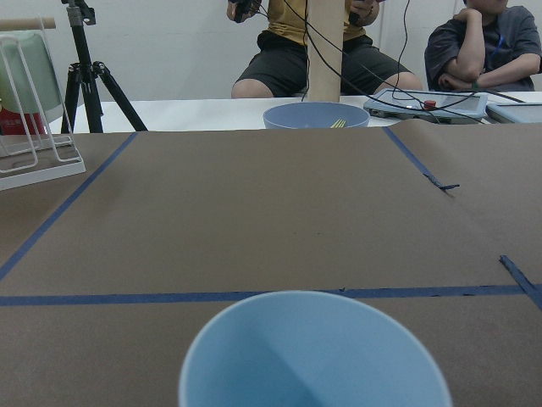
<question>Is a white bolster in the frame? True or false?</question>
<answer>False</answer>
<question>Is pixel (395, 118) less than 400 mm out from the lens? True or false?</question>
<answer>False</answer>
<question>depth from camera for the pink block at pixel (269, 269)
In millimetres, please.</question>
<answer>I can't see the pink block here.</answer>
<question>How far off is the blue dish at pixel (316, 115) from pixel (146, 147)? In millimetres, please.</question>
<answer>373 mm</answer>
